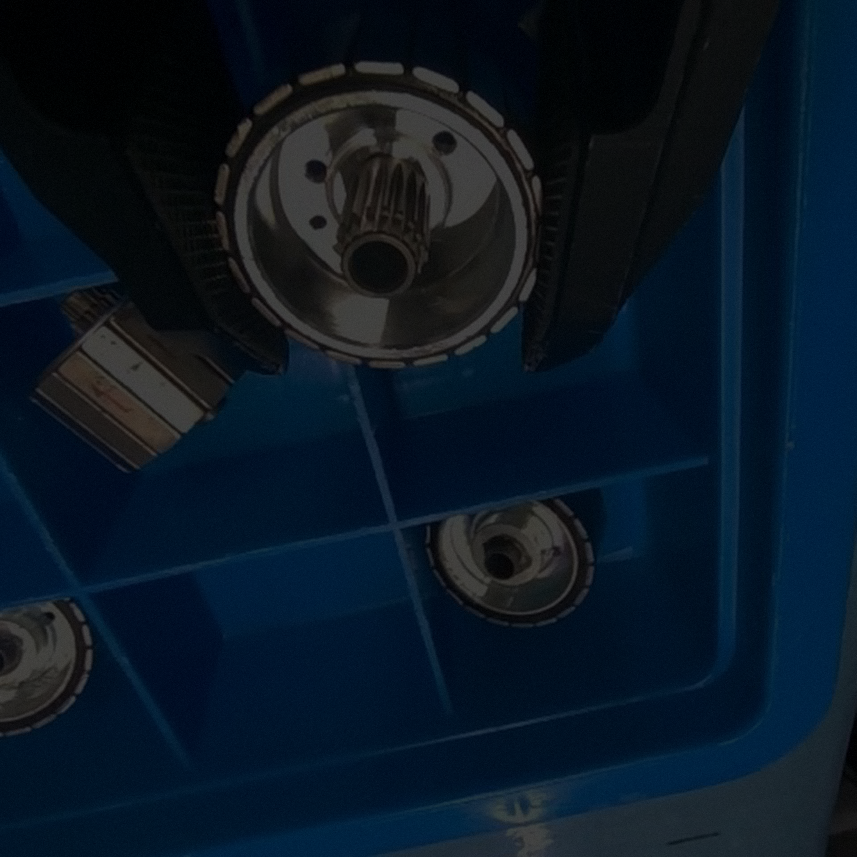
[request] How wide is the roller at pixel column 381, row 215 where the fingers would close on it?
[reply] 35 mm
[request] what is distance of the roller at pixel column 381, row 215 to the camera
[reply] 73 mm
